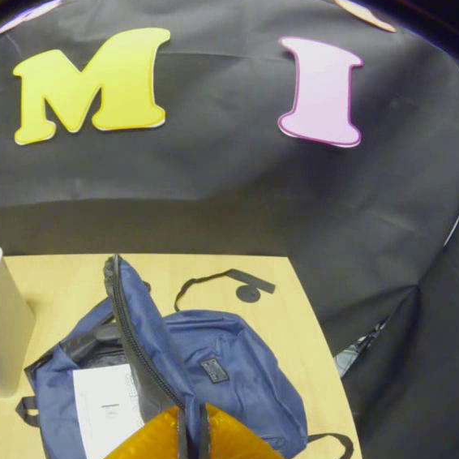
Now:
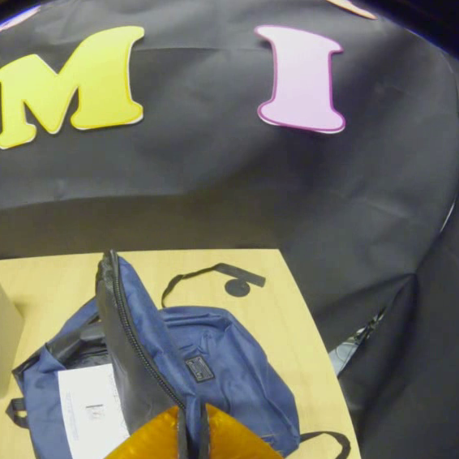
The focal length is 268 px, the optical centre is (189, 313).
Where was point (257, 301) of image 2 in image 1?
[267, 307]
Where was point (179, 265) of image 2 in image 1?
[192, 269]
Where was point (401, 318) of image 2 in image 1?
[402, 327]
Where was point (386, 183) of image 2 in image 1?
[395, 197]
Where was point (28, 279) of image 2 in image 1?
[41, 277]
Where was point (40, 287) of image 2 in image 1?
[53, 285]
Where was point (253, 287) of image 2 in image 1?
[263, 293]
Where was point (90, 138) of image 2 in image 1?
[110, 139]
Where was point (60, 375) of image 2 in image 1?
[75, 374]
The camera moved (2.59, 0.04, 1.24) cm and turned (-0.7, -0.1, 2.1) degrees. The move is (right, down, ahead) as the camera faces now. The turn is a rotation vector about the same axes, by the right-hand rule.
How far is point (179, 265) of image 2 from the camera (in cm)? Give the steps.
Match in image 1: (192, 269)
Lens distortion: too large to triangulate
Depth ≈ 61.0 cm
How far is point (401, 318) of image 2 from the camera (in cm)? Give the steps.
Match in image 1: (402, 327)
Lens distortion: too large to triangulate
Depth ≈ 63.1 cm
